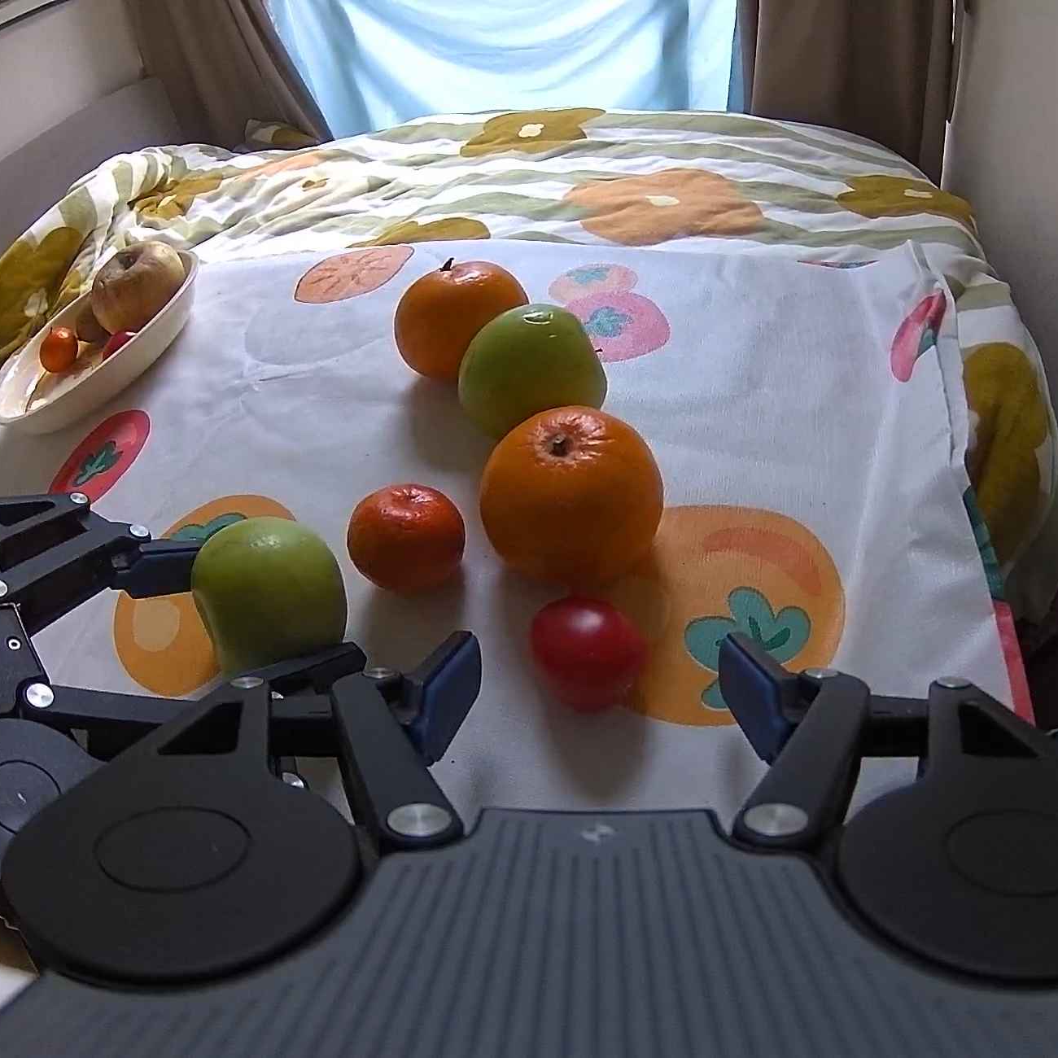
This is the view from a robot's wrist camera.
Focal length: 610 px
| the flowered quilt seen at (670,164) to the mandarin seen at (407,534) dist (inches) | 37.0 |
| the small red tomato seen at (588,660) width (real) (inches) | 1.2 |
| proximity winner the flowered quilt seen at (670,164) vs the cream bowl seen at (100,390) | cream bowl |
